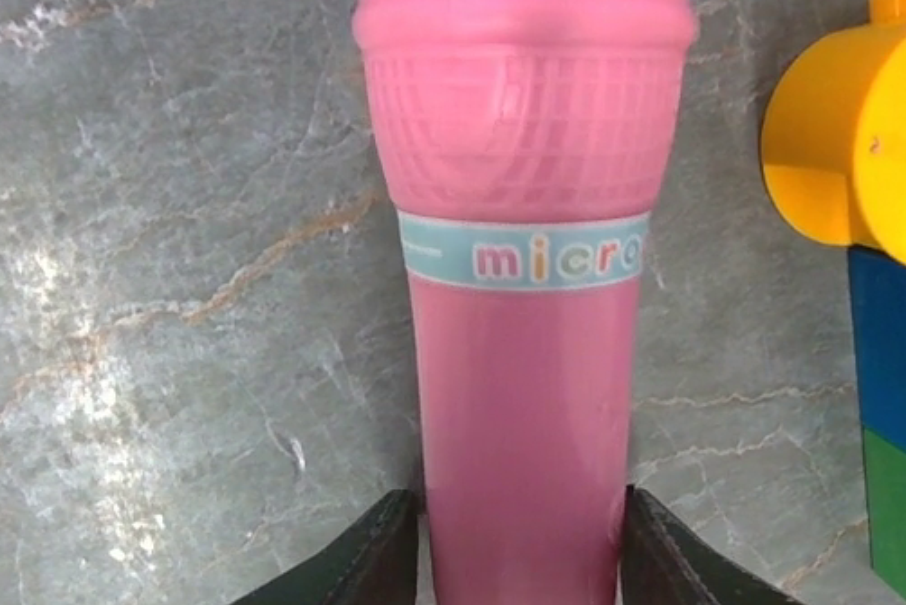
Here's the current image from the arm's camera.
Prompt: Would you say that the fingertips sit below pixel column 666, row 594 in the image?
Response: No.

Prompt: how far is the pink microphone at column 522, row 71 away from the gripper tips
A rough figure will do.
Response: Estimated at 0.08 m.

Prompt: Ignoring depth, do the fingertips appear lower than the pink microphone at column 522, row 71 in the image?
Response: Yes.

